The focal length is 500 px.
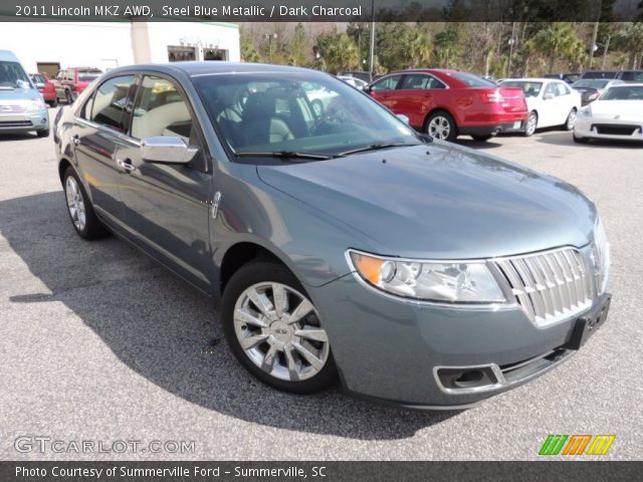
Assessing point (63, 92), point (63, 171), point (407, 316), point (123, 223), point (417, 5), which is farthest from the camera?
point (417, 5)

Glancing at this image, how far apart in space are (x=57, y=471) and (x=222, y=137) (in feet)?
5.86

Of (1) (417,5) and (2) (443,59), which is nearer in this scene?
(2) (443,59)

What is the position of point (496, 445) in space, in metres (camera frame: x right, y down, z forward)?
(0.78, 0.91, 2.24)

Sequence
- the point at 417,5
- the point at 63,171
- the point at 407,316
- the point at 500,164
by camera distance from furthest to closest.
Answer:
the point at 417,5, the point at 63,171, the point at 500,164, the point at 407,316

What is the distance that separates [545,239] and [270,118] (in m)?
1.73

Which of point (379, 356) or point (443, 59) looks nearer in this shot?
point (379, 356)

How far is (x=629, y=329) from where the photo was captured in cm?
321

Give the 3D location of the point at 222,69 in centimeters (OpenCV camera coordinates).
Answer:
(-66, -115, 339)

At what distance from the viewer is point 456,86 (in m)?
10.2

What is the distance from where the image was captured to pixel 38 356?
9.46 feet

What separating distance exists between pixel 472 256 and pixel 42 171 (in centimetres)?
801

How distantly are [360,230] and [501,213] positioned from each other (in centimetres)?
67

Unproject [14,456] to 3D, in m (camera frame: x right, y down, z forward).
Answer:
(-1.31, 0.92, 2.15)

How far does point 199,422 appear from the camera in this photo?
237 centimetres

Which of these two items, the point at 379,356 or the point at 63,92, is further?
the point at 63,92

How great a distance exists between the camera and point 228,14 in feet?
161

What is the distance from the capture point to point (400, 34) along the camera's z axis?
63500 mm

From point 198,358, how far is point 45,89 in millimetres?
21096

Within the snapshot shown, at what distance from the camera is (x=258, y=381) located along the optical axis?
265cm

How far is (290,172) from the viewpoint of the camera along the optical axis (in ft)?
8.36

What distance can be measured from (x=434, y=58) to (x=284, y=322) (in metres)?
63.2

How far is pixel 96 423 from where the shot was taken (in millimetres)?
2352
